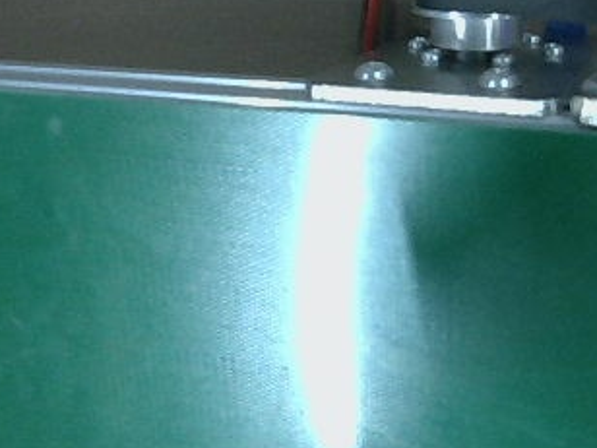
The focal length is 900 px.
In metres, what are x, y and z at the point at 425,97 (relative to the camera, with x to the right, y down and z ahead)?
(0.023, -0.023, 0.162)

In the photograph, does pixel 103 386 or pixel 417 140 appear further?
pixel 103 386

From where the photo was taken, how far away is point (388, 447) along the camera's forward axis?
0.610 ft

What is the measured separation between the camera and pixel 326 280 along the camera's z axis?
180 mm

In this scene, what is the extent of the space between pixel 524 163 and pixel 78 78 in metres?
0.100

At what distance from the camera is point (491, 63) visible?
7.19 inches

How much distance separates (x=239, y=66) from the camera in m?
0.252

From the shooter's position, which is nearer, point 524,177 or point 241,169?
point 524,177

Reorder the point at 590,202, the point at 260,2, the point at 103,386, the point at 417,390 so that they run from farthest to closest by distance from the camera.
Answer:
1. the point at 260,2
2. the point at 103,386
3. the point at 417,390
4. the point at 590,202

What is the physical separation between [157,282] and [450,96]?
0.078 m

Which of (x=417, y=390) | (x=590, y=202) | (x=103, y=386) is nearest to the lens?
(x=590, y=202)

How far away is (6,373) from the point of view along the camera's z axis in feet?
0.748

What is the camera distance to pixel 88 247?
8.05 inches

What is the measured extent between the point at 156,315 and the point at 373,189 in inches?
2.43

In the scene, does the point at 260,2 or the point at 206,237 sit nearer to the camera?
the point at 206,237

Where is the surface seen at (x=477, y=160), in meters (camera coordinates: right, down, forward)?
(0.032, -0.011, 0.158)

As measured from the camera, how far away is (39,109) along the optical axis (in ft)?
0.651

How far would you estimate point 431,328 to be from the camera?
0.569 ft

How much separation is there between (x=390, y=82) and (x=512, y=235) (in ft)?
0.122

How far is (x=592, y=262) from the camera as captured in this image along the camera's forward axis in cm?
15.5

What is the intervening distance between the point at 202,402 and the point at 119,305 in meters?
0.028

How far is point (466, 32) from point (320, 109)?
3.7 centimetres

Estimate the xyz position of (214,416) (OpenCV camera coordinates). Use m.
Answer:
(-0.018, 0.042, 0.204)
